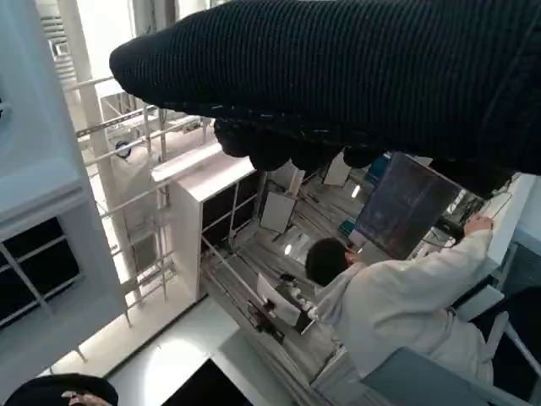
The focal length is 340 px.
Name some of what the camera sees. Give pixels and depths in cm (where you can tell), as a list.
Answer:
- glove [354,76]: 6.0 cm
- person [397,301]

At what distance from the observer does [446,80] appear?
0.054 metres

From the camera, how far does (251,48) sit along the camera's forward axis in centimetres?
6.6

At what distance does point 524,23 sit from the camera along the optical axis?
47 mm

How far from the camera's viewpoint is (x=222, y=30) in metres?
0.069
